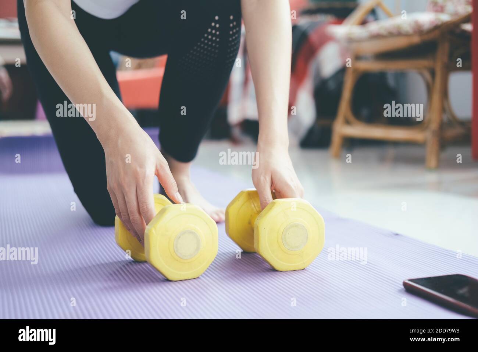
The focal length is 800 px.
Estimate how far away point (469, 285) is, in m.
1.10
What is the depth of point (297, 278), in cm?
119.5
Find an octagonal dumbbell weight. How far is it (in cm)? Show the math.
Position in the image: (174, 240)
Edge pixels: (114, 234), (217, 244)
Span in the image = √((217 - 114)² + (244 - 234)²) = 103 px
Real span ≈ 15.0 cm
Distance = focal length · real span / span in the image = 800 · 15.0 / 103 = 116.5 cm
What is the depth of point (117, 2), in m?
1.36
